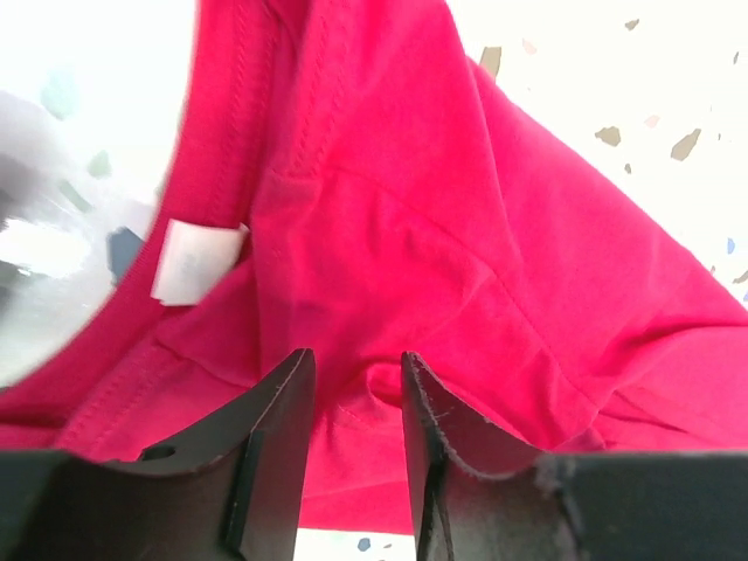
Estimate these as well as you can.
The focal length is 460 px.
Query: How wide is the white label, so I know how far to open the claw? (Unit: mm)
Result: Close to 21 mm.
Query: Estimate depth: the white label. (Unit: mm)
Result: That's 148 mm.
